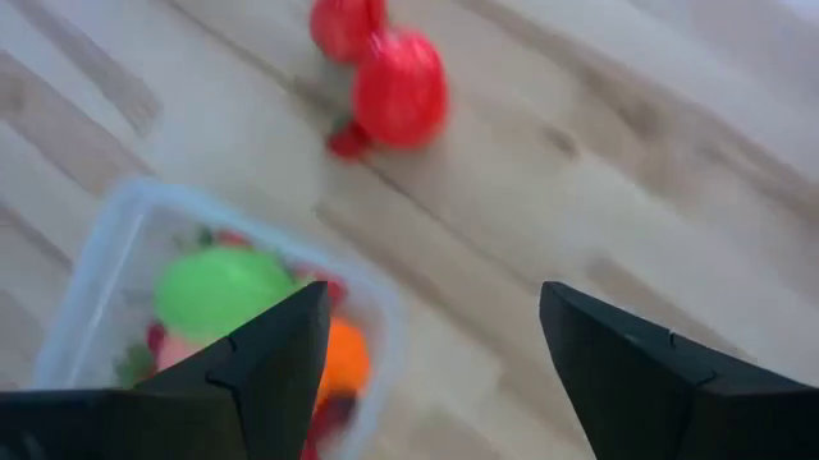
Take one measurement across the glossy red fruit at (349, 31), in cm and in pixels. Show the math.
True size: about 3.9 cm
Edges: (311, 31), (376, 31)
Apparent size = 376 - 311 = 65 px
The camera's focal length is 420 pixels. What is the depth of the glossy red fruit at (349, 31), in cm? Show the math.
Distance from the camera = focal length * true size / apparent size = 420 * 3.9 / 65 = 25.2 cm
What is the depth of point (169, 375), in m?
0.061
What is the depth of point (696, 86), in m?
0.242
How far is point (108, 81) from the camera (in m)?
0.292
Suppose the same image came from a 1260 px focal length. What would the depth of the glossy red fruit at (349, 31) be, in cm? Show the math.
Distance from the camera = focal length * true size / apparent size = 1260 * 3.9 / 65 = 75.6 cm
